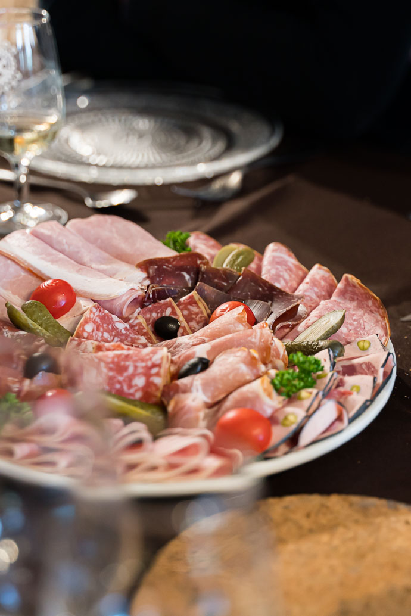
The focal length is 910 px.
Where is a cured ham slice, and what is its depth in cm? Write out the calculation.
Pixel: (233, 341)
Edge pixels: (173, 357), (282, 344)
Size in pixels = sqrt((282 - 173)**2 + (357 - 344)**2) = 110 px
True size ~ 7.0 cm
Distance from the camera = focal length * true size / size in pixels = 910 * 7.0 / 110 = 57.9 cm
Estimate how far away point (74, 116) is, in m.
1.020
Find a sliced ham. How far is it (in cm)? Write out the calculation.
Pixel: (86, 252)
Edge pixels: (34, 227), (145, 283)
Size in pixels = sqrt((145 - 34)**2 + (283 - 227)**2) = 124 px
True size ~ 9.5 cm
Distance from the camera = focal length * true size / size in pixels = 910 * 9.5 / 124 = 69.7 cm
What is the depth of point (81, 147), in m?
0.929
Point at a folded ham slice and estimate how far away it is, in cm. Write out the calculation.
Pixel: (119, 238)
Edge pixels: (68, 221), (176, 253)
Size in pixels = sqrt((176 - 68)**2 + (253 - 221)**2) = 113 px
True size ~ 8.9 cm
Distance from the camera = focal length * true size / size in pixels = 910 * 8.9 / 113 = 71.7 cm
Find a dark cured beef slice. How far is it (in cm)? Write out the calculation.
Pixel: (174, 269)
Edge pixels: (139, 268), (208, 264)
Size in pixels = sqrt((208 - 139)**2 + (268 - 264)**2) = 69 px
True size ~ 5.0 cm
Distance from the camera = focal length * true size / size in pixels = 910 * 5.0 / 69 = 65.9 cm
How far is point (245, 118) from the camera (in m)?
1.041
